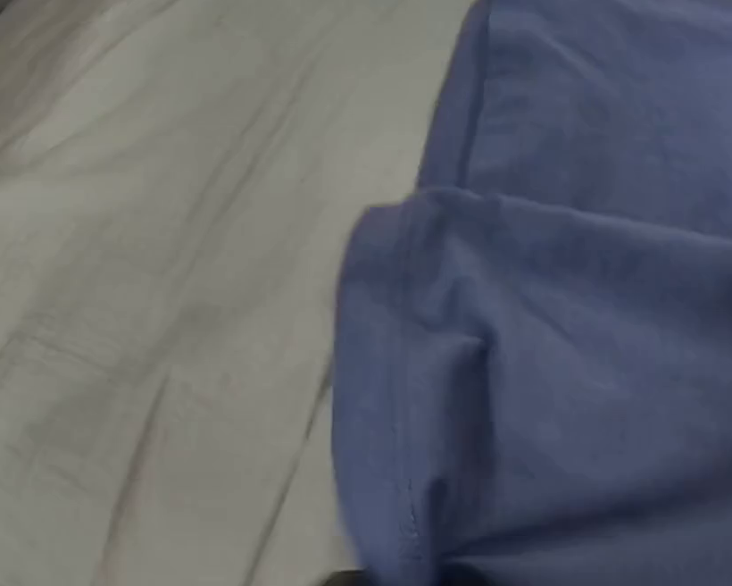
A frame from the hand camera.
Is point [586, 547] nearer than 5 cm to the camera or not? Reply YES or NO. NO.
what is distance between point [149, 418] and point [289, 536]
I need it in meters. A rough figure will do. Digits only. 0.06
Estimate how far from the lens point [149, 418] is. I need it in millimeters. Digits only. 162
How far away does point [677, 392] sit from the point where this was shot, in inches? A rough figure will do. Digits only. 6
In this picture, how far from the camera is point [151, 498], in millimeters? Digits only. 148
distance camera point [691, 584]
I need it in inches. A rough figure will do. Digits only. 4
